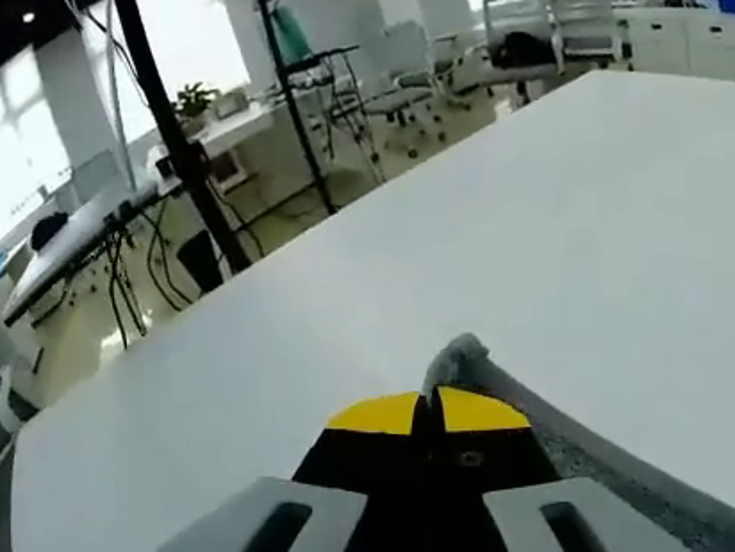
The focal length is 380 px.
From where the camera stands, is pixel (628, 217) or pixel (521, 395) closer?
Pixel (521, 395)
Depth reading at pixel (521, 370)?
19 cm
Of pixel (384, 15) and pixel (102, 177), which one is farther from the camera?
Pixel (384, 15)
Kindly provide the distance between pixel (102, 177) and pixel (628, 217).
350 cm
